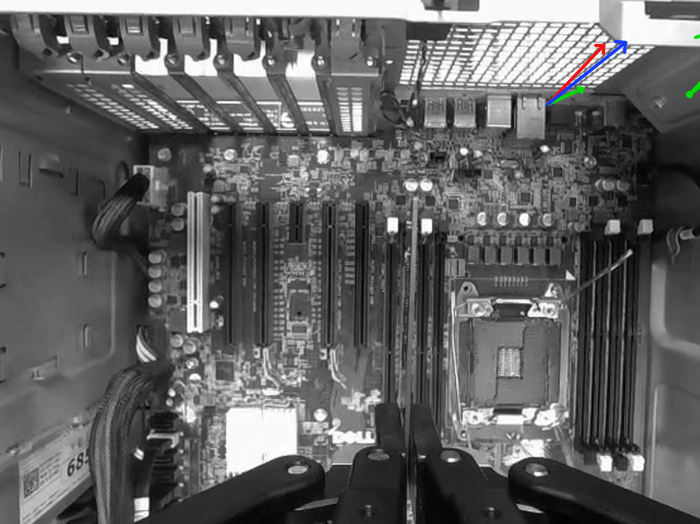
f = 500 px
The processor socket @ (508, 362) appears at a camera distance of 31.5cm.
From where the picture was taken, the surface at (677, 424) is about 28.6cm away.
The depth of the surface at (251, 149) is 31.8cm.
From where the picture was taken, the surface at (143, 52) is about 20.0cm away.
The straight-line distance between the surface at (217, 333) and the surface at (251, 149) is 12.0cm.
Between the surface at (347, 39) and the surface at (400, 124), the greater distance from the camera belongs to the surface at (400, 124).
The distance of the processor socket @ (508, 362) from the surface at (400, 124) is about 16.6cm.
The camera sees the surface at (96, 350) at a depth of 27.4cm.
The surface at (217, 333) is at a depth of 32.1cm.
